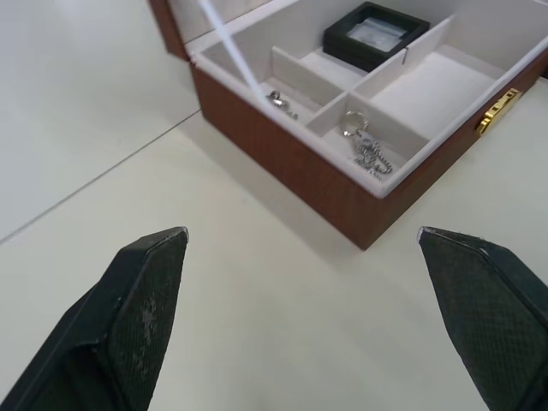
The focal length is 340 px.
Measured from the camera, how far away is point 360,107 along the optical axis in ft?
0.805

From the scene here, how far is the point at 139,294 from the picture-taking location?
66 mm

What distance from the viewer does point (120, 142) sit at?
277 millimetres

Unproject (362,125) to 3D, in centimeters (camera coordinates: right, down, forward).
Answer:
(6.5, -5.8, 24.8)

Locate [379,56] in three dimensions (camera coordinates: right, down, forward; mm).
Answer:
(89, -124, 283)

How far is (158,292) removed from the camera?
7.6 centimetres

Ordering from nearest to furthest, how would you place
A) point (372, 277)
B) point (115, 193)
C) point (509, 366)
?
point (509, 366), point (372, 277), point (115, 193)

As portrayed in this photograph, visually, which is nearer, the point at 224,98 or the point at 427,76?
the point at 224,98

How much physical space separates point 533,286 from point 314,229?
15.8cm

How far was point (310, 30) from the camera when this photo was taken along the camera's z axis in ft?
0.971

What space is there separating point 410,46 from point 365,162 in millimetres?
121

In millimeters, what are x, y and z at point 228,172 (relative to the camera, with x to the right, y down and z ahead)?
(-34, -23, 250)

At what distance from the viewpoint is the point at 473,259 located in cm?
7.5

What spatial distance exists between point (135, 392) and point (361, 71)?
30.0 cm

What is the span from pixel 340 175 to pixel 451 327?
0.349ft

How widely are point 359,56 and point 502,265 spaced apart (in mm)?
268

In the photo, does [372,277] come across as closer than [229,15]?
Yes

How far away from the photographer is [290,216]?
0.227 m

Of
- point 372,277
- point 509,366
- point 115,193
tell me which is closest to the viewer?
point 509,366

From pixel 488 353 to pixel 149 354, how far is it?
72mm

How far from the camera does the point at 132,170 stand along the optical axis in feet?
0.852

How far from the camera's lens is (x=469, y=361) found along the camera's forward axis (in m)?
0.077
